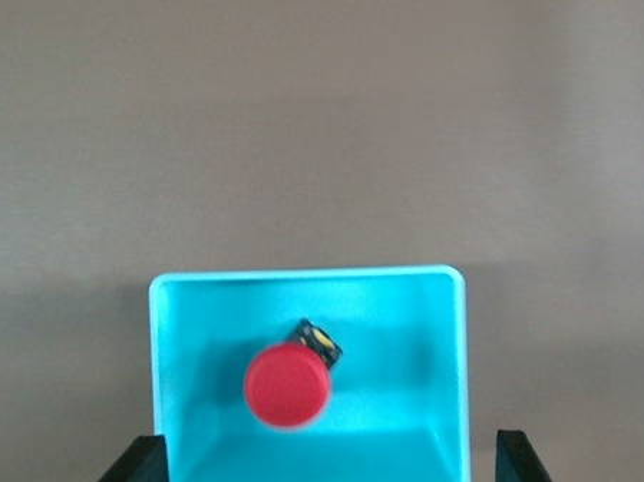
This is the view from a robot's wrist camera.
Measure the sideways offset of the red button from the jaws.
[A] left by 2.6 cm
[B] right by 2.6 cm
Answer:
A
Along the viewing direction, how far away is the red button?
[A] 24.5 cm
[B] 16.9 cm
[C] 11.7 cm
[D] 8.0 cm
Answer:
A
